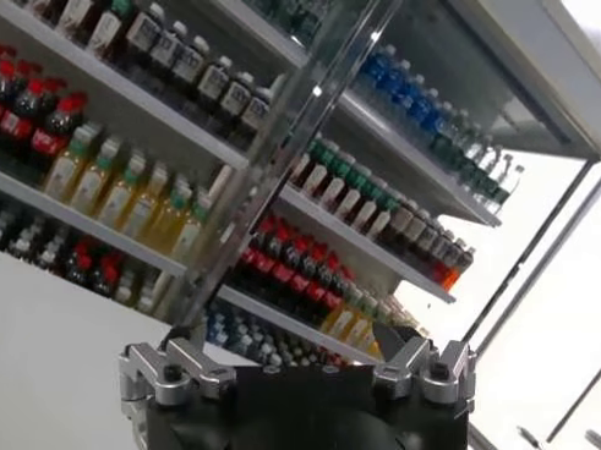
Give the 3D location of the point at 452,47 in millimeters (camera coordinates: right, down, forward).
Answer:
(535, -632, 1486)

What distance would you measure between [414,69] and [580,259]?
1.85 meters

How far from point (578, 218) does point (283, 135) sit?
2.18 metres

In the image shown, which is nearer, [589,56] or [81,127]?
[81,127]

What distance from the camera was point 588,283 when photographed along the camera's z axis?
2688mm

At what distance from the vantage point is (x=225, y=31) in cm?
123.6

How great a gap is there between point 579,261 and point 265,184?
2.41 meters

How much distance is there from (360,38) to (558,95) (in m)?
0.76

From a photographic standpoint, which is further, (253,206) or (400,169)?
(400,169)

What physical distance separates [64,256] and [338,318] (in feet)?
2.91

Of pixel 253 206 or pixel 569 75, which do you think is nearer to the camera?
pixel 253 206

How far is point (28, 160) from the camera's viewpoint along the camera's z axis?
0.95 metres

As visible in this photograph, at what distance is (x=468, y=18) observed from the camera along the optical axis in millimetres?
1300

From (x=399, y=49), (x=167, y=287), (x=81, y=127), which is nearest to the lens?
(x=81, y=127)

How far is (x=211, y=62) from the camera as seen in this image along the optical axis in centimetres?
108.4

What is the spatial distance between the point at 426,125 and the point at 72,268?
1.20 meters

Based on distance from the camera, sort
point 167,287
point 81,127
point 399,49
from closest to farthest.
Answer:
1. point 81,127
2. point 167,287
3. point 399,49

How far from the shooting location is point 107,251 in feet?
3.86

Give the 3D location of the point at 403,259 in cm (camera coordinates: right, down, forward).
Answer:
(36.4, 12.6, 147.8)

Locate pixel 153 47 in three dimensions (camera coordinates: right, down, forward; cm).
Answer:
(-38.0, -45.9, 101.8)

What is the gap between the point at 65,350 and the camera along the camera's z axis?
41.6cm

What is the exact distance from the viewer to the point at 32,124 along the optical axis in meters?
0.93

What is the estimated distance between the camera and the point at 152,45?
1.02 meters
